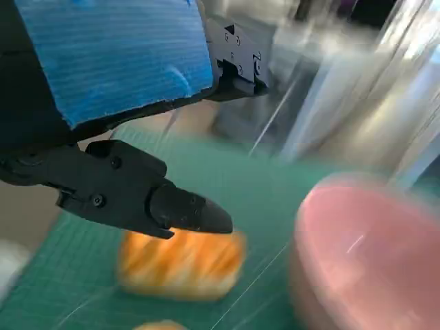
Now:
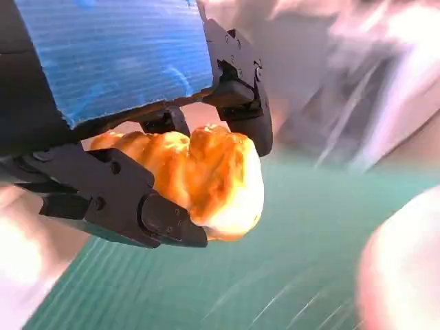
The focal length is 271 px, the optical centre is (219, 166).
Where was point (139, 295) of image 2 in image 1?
hidden
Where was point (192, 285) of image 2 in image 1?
hidden
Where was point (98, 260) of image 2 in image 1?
hidden
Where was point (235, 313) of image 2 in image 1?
hidden
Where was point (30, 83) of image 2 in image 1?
on the gripper
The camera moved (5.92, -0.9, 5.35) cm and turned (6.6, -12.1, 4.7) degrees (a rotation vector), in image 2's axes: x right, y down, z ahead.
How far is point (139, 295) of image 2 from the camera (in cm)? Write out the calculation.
In image 1: hidden, so can't triangulate
Estimated depth: about 22.8 cm
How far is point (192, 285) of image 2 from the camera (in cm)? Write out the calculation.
In image 1: hidden, so can't triangulate
Estimated depth: about 23.7 cm
